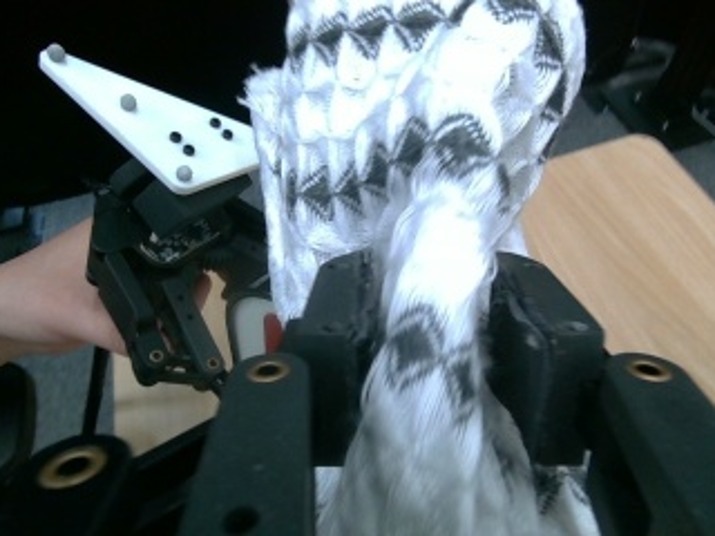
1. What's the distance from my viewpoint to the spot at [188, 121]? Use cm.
19.4 centimetres
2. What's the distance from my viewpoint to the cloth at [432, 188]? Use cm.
8.3 centimetres
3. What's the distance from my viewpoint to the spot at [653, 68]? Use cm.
146.0 centimetres
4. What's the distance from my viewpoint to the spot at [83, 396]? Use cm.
115.4 centimetres
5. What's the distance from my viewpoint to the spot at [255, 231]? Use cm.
25.0 centimetres
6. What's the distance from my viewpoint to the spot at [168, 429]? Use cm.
41.2 centimetres
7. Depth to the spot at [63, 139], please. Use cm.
118.5 centimetres
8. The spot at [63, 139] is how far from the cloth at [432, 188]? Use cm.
134.0 centimetres
